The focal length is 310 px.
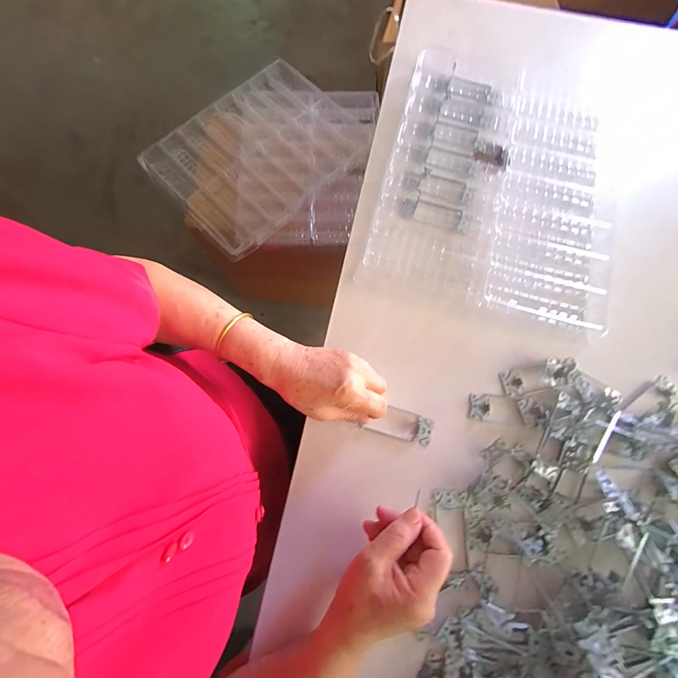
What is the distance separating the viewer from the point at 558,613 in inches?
13.66

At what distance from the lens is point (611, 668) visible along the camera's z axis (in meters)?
0.308

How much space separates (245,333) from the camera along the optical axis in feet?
1.145

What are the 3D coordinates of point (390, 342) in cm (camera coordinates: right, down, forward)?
(7.1, 0.5, 43.5)

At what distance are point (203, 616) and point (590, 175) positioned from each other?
71.7cm

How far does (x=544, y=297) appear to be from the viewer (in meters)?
0.449

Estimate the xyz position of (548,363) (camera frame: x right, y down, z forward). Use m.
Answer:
(0.279, 0.032, 0.418)

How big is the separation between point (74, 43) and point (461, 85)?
6.513 ft

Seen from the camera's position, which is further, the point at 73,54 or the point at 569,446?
the point at 73,54

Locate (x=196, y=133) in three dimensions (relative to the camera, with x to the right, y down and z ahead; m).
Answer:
(-0.334, -0.482, 0.736)

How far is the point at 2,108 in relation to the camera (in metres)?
1.490

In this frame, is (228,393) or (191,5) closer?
(228,393)

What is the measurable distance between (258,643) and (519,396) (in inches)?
16.43

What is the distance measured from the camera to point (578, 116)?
53.1cm

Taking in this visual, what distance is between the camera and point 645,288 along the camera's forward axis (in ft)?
1.520

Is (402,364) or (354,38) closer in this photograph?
(402,364)

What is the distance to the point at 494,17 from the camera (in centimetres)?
56.5

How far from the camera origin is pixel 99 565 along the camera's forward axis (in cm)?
17.8

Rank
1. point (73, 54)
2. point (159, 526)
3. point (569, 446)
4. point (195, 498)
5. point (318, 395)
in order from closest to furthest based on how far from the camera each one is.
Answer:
point (159, 526), point (195, 498), point (318, 395), point (569, 446), point (73, 54)

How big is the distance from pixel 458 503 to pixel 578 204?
18.51 inches

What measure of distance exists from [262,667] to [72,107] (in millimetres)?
2266

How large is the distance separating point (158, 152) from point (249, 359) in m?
0.668

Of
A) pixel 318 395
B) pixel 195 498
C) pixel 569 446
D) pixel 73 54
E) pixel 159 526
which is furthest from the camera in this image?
pixel 73 54
